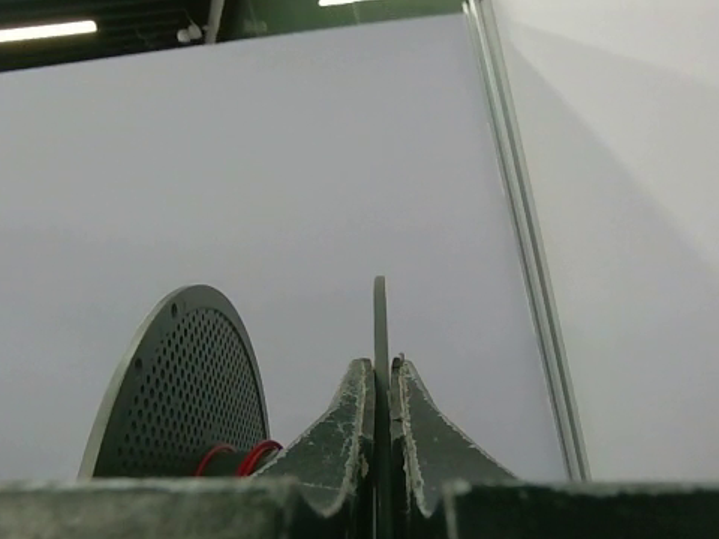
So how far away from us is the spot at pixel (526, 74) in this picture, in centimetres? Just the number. 86.1
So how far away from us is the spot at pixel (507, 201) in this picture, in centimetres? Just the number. 92.6
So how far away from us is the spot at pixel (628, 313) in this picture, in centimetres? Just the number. 77.0
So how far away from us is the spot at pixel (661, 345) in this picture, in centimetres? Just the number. 72.6
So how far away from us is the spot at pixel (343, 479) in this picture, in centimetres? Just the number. 7.6
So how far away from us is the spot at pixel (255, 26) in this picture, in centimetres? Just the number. 281.5
